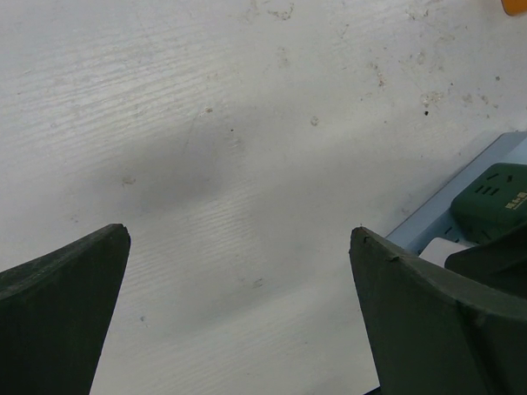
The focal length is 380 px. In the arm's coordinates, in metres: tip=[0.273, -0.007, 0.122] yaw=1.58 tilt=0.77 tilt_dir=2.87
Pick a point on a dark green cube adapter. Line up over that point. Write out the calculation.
Dark green cube adapter: at (515, 190)
Spot straight below the gripper: (201, 190)
Gap right in the picture ≈ 0.196 m
Gap up in the picture ≈ 0.003 m
Picture right, in the arm's axes = (cos(yaw), sin(yaw)) = (cos(1.58), sin(1.58)) = (-0.009, 1.000)
Picture up, in the arm's axes = (-sin(yaw), cos(yaw)) = (-1.000, -0.009)
Move = gap right × picture right + gap up × picture up = 0.196 × (-0.009, 1.000) + 0.003 × (-1.000, -0.009) = (-0.005, 0.196) m
Target = tip + move = (0.273, -0.007) + (-0.005, 0.196) = (0.268, 0.189) m
Distance to move = √((-0.005)² + 0.196²) = 0.196 m
Lined up before moving (within 0.02 m)? 0.196 ≥ 0.02, so no
